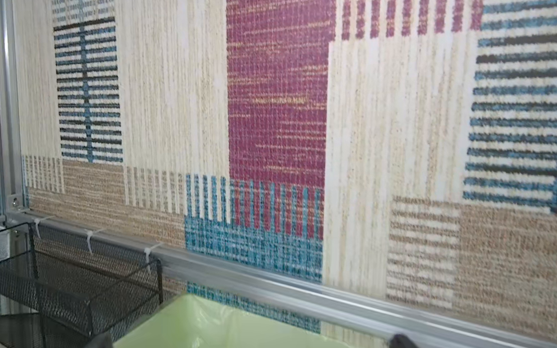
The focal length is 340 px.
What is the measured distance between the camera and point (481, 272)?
0.365 metres

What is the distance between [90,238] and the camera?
53.8cm

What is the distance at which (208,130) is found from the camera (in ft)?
1.510

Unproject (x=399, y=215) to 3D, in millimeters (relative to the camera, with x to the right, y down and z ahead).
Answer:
(130, 42, 385)

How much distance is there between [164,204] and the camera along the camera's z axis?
51.5cm

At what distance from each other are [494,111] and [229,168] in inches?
11.82

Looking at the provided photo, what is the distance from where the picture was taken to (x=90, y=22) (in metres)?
0.513

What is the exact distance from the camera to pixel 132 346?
41.9cm

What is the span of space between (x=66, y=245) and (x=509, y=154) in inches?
25.53

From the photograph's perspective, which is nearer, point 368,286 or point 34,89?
point 368,286

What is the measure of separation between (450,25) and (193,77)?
1.000 ft

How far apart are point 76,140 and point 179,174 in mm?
228

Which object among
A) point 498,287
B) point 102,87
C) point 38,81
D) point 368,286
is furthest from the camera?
point 38,81

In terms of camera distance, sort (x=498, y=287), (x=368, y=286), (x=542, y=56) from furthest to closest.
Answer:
1. (x=368, y=286)
2. (x=498, y=287)
3. (x=542, y=56)

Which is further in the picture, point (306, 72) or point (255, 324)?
point (255, 324)

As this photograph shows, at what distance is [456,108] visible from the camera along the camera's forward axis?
1.133ft

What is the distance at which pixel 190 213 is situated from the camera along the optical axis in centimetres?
49.8

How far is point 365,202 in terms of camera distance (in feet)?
1.301

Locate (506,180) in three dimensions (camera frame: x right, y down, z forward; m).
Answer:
(0.213, 0.005, 0.341)

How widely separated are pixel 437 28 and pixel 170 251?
1.380 ft

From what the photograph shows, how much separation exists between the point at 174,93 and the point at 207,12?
4.43 inches

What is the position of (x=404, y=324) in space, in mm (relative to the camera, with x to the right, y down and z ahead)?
(128, 145, 370)

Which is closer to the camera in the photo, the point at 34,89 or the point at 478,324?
the point at 478,324
